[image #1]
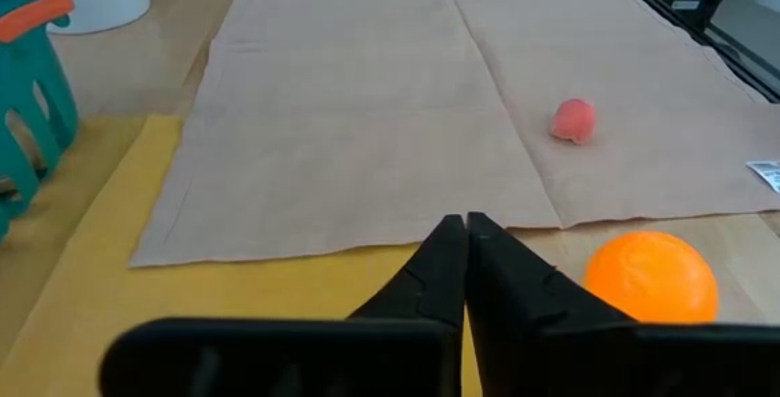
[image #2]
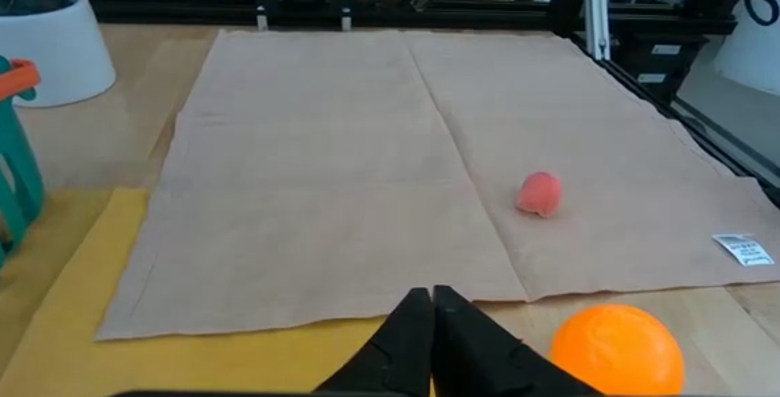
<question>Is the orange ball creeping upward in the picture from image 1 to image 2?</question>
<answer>No</answer>
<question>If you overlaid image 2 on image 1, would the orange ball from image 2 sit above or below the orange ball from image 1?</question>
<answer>Below</answer>
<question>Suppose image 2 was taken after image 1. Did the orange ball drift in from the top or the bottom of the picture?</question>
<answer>The top</answer>
